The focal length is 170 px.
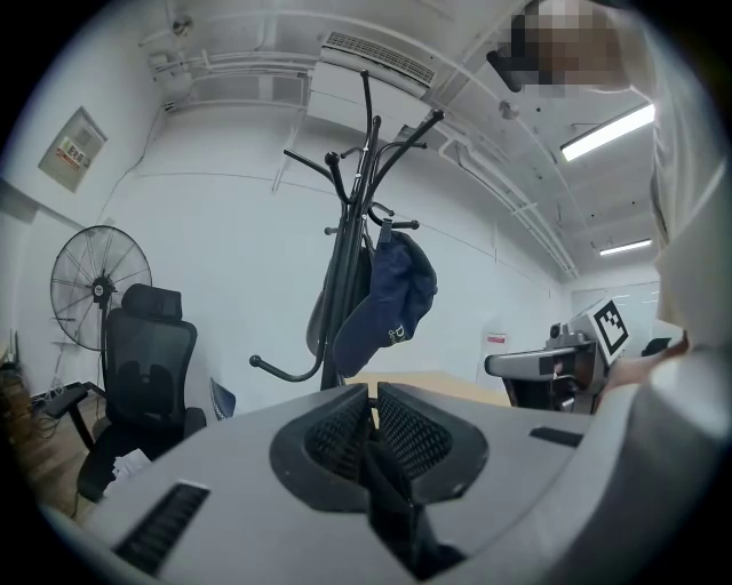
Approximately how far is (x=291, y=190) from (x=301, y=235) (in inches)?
16.82

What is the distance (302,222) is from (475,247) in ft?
6.17

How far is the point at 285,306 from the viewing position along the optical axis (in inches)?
43.43

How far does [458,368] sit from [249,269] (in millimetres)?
2003

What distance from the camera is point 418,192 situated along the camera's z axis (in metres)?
1.62

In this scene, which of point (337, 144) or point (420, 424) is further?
point (337, 144)

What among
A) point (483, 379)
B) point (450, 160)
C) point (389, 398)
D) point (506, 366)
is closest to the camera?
point (389, 398)

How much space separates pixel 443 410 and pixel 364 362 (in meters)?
0.23

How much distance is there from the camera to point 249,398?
933 mm

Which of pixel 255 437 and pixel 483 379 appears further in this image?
pixel 483 379

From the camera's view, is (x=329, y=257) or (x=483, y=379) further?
(x=483, y=379)

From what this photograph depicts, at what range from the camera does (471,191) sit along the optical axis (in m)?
1.95

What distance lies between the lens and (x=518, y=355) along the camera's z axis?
0.15 meters

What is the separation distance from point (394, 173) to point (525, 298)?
8.680ft

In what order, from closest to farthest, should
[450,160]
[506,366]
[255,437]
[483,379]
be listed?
[255,437] < [506,366] < [450,160] < [483,379]

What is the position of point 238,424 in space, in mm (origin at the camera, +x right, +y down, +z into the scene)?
(-55, 56, 53)

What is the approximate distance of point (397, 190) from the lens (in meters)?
1.54

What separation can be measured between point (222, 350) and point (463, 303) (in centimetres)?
211.2

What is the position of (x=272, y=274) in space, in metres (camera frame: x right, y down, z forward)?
(-0.655, -0.131, 1.098)

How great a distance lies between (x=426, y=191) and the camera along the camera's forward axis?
5.462ft

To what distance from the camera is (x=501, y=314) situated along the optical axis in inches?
73.38

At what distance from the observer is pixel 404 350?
137.0cm

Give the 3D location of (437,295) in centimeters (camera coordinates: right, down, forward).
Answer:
(65.1, 1.6, 154.3)
